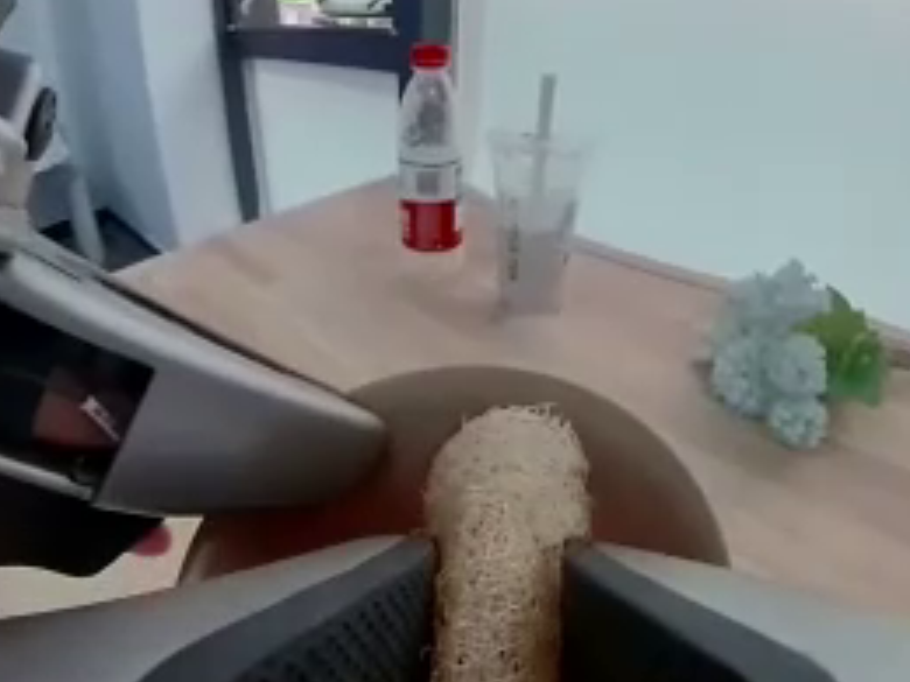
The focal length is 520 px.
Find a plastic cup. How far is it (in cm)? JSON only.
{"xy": [533, 166], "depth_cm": 40.5}
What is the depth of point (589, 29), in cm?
89.2
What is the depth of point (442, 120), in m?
0.45
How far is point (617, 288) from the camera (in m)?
0.52
